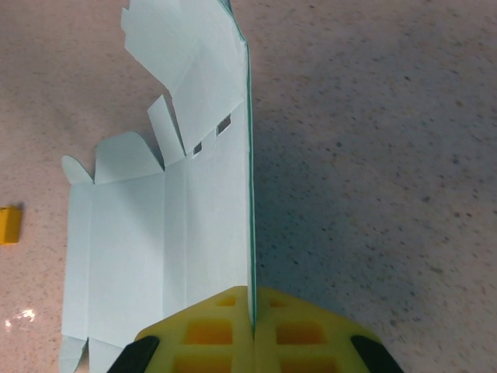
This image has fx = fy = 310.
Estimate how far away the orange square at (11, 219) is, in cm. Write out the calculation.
Physical span ≈ 4.4 cm
Endpoints: (11, 205), (11, 244)
Apparent span = 244 - 205 = 39 px
Distance from the camera = focal length × physical span / apparent span = 310 × 4.4 / 39 = 35.0 cm
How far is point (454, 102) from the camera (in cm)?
21.2
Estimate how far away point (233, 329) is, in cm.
7.0
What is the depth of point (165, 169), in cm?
24.7
